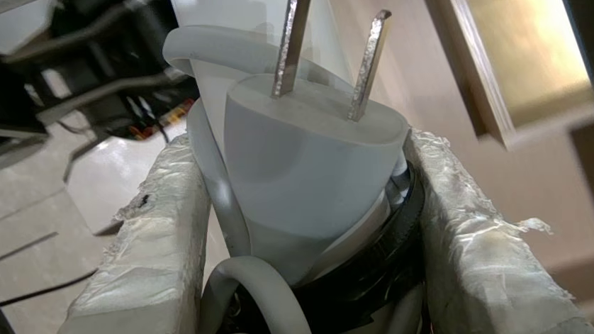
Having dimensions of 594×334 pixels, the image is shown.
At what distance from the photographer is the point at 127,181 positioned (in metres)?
0.787

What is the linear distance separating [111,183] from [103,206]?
48mm

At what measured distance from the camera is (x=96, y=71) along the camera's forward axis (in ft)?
2.624

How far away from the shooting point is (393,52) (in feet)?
2.198

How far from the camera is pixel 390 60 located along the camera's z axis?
0.674 metres

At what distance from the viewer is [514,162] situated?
0.686 meters

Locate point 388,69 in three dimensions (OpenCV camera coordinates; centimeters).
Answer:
(13.2, -14.2, 67.6)

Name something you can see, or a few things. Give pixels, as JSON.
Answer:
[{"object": "plug", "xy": [310, 156]}]

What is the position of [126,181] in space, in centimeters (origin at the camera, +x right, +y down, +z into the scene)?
(-30.0, 2.5, 78.7)

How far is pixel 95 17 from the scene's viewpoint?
2.551ft

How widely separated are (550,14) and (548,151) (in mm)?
189

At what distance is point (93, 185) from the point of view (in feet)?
2.601

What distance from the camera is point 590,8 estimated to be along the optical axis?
0.637 metres

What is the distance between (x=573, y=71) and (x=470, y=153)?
6.81 inches
